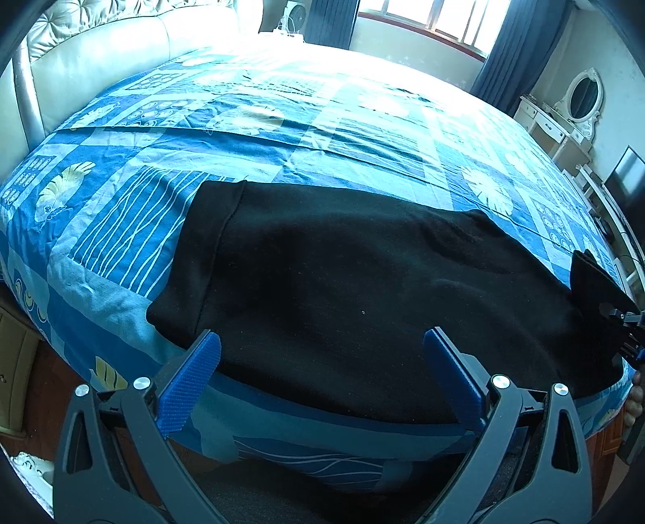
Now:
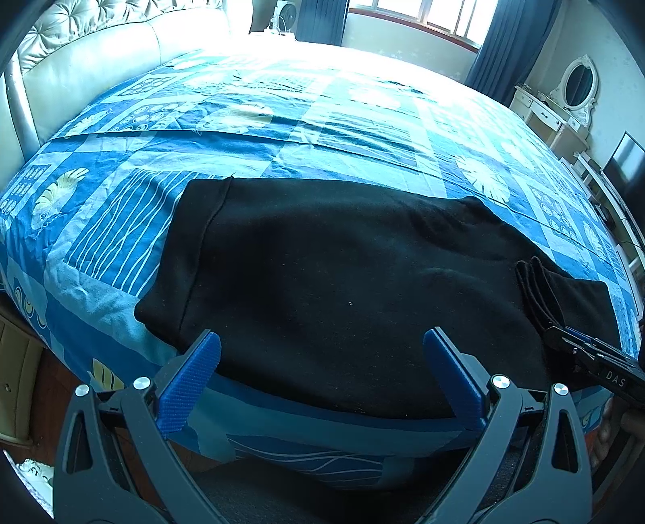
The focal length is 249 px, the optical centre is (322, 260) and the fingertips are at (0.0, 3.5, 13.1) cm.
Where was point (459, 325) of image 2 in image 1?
[466, 336]
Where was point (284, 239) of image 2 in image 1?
[302, 247]
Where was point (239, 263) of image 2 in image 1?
[255, 269]
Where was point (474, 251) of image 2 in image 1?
[480, 264]
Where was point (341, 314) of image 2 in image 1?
[357, 324]
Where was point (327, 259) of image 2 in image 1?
[343, 268]
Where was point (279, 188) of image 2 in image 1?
[294, 195]
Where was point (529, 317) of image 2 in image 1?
[532, 330]
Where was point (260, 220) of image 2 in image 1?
[276, 226]
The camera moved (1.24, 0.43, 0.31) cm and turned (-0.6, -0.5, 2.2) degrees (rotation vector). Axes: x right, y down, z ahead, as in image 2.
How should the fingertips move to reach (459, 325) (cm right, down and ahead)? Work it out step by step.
Same point in image 1: (466, 336)
Lens distortion: too large to triangulate
Depth ≈ 16.1 cm
Right of the camera ≈ 10.3 cm
Down from the camera ≈ 4.9 cm
Offset = (right, down, depth) − fingertips = (10.3, 4.9, 16.1) − (0.0, 3.5, 13.1) = (10.3, 1.4, 3.0) cm
Would the fingertips close on that exact spot? no
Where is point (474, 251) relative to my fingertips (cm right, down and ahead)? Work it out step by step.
Same point in image 1: (480, 264)
Lens distortion: too large to triangulate
Depth ≈ 21.5 cm
Right of the camera ≈ 15.3 cm
Down from the camera ≈ -0.9 cm
Offset = (right, down, depth) − fingertips = (15.3, -0.9, 21.5) − (0.0, 3.5, 13.1) = (15.3, -4.4, 8.4) cm
Would the fingertips close on that exact spot? no
